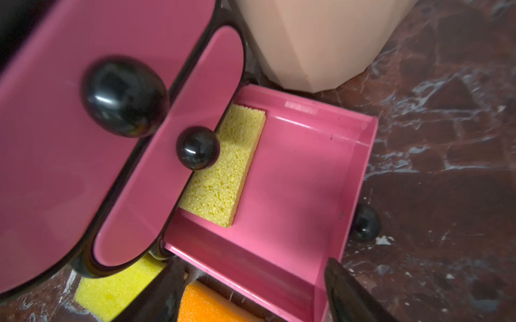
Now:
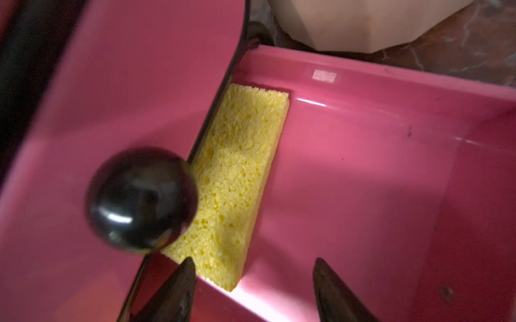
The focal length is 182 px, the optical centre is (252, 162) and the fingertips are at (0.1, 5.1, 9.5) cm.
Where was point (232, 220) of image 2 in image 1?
[228, 184]
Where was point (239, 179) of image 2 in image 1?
[234, 160]
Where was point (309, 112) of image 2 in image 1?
[277, 123]
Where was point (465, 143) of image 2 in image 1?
[357, 143]
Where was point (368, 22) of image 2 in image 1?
[307, 77]
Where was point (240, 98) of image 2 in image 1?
[236, 112]
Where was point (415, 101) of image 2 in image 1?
[330, 120]
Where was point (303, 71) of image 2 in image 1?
[273, 100]
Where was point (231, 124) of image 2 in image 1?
[230, 127]
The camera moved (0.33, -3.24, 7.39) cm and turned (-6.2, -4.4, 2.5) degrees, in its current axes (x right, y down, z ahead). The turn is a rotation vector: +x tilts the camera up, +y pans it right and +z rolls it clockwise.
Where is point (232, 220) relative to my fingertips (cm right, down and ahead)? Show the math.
In image 1: (228, 184)
Lens distortion: small
Without the rotation = (228, 184) rotated by (6.2, 4.4, -2.5) degrees = (243, 165)
Disparity in y = 165 - 220 = -55 px
Pixels from centre = 165 - 162 = 3 px
Depth = (focal length * move down - pixels from centre * move ahead) / disparity = (182 * (-3.24) - 3 * 7.39) / (-55) = (-589.68 - 22.17) / (-55) = -611.85 / (-55) = 11.1 cm
Right of the camera ~ -1.2 cm
Down from the camera ~ 3.3 cm
Offset = (right, down, depth) - fingertips = (-1.2, 3.3, 11.1) - (0.1, 5.1, 9.5) = (-1.3, -1.8, 1.6) cm
Between the fingers? no
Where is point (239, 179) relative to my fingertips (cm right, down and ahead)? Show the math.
In image 1: (234, 160)
Lens distortion: small
Without the rotation = (234, 160) rotated by (6.2, 4.4, -2.5) degrees = (247, 141)
Disparity in y = 141 - 179 = -38 px
Pixels from centre = 141 - 162 = -21 px
Depth = (focal length * move down - pixels from centre * move ahead) / disparity = (182 * (-3.24) - (-21) * 7.39) / (-38) = (-589.68 - (-155.19)) / (-38) = -434.49 / (-38) = 11.4 cm
Right of the camera = (x - centre x) * depth / focal length = (239 - 252) * 11.4 / 182 = -0.8 cm
Down from the camera = (y - centre y) * depth / focal length = (179 - 162) * 11.4 / 182 = 1.1 cm
Offset = (right, down, depth) - fingertips = (-0.8, 1.1, 11.4) - (0.1, 5.1, 9.5) = (-0.9, -4.0, 1.9) cm
Between the fingers? no
